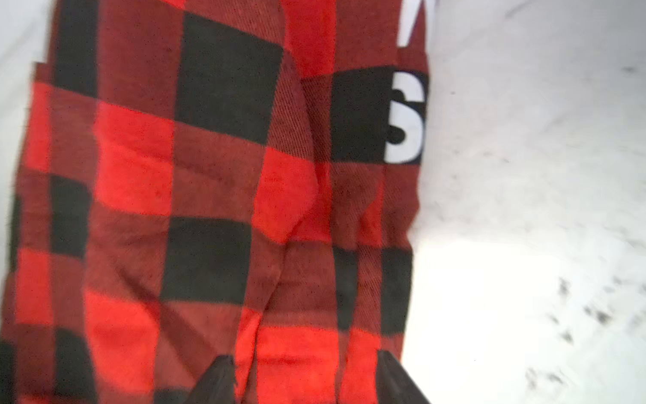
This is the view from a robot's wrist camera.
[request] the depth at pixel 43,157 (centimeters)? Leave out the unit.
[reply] 13.1
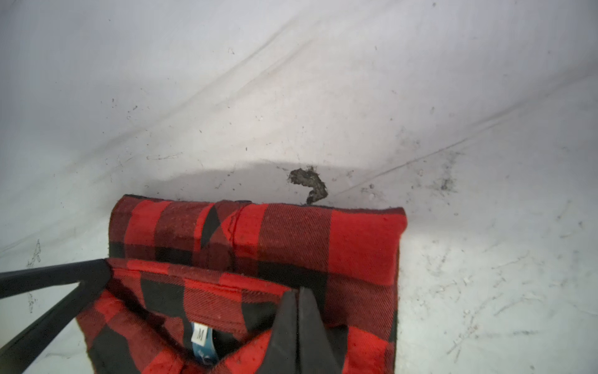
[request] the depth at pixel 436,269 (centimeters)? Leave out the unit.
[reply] 13.3
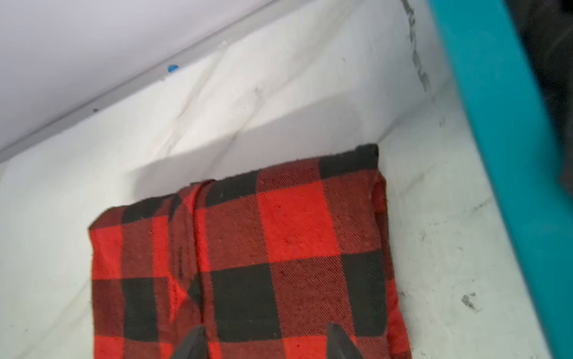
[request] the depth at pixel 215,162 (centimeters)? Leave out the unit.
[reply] 23.5
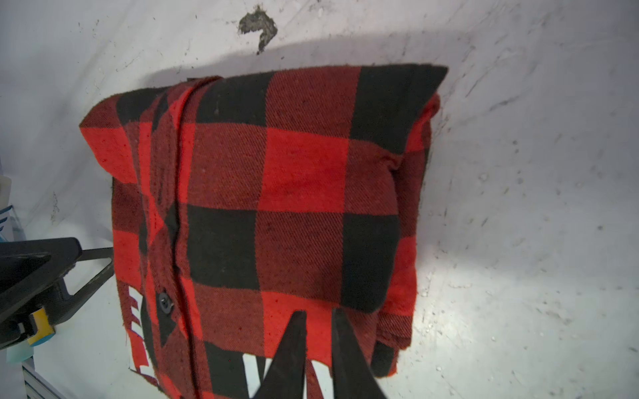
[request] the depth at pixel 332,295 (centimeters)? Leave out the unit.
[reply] 10.4
